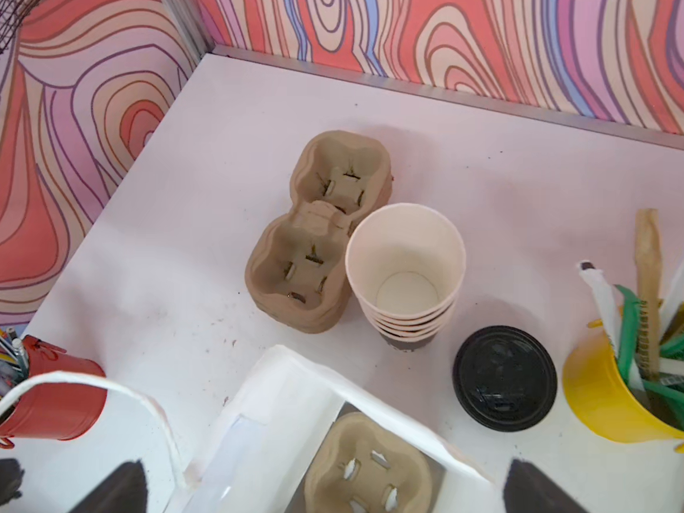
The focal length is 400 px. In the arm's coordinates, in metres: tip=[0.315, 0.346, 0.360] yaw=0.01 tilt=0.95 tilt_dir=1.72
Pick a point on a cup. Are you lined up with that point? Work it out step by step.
Cup: at (404, 259)
Going straight down, the gripper lands at: (389, 478)
Gap right in the picture ~ 0.030 m
Gap up in the picture ~ 0.180 m
Picture right, in the arm's axes = (cos(yaw), sin(yaw)) = (cos(0.01), sin(0.01)) = (1.000, 0.010)
Picture up, in the arm's axes = (-sin(yaw), cos(yaw)) = (-0.010, 1.000)
Move = gap right * picture right + gap up * picture up = 0.030 * (1.000, 0.010) + 0.180 * (-0.010, 1.000) = (0.028, 0.180) m
Goal = tip + move = (0.315, 0.346) + (0.028, 0.180) = (0.343, 0.526) m
Distance to move = sqrt(0.028**2 + 0.180**2) = 0.182 m
Lined up (within 0.02 m)? 0.182 >= 0.02, so no
